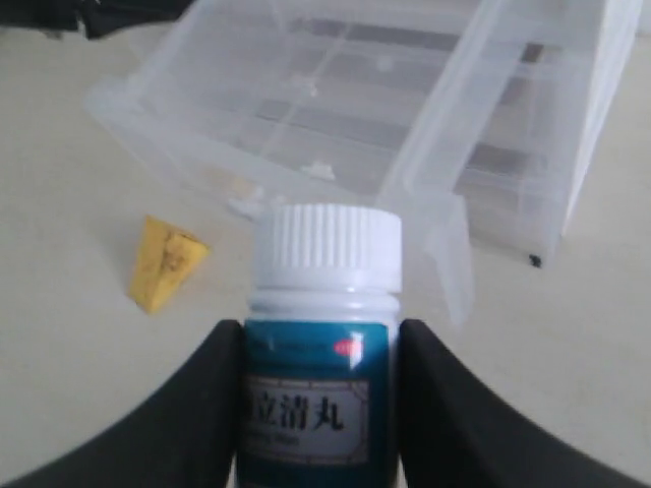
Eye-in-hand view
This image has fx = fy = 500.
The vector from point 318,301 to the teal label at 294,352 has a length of 1 cm.
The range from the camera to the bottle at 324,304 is 10 cm.
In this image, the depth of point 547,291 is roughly 35 cm.
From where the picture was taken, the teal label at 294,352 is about 10 cm away.
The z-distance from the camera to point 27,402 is 40 cm.
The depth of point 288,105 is 38 cm.
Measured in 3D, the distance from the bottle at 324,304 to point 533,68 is 21 cm.
